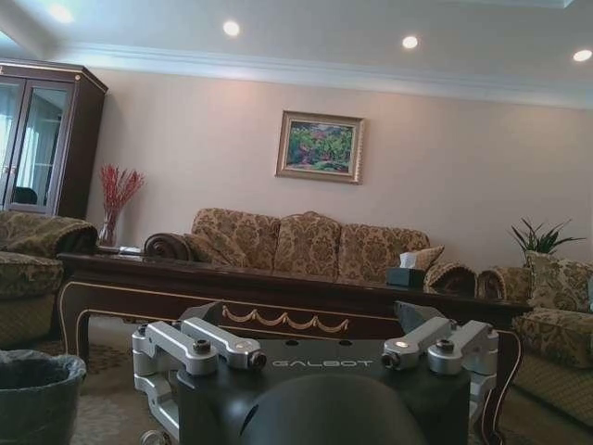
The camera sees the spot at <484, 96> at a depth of 135.6 in.
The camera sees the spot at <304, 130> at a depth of 136.3 in.
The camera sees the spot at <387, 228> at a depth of 121.6 in.
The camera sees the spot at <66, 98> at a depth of 124.1 in.
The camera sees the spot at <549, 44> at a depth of 113.2 in.
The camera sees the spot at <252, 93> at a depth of 138.9 in.
